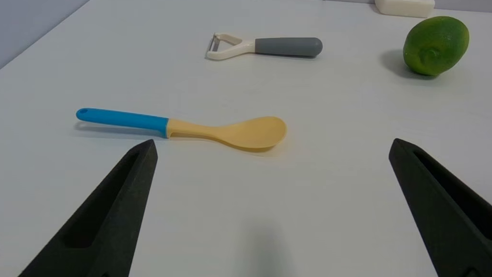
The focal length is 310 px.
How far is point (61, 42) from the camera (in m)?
0.391
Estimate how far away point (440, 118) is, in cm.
31.5
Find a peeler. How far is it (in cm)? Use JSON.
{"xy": [280, 46], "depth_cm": 38.2}
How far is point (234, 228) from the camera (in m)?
0.210
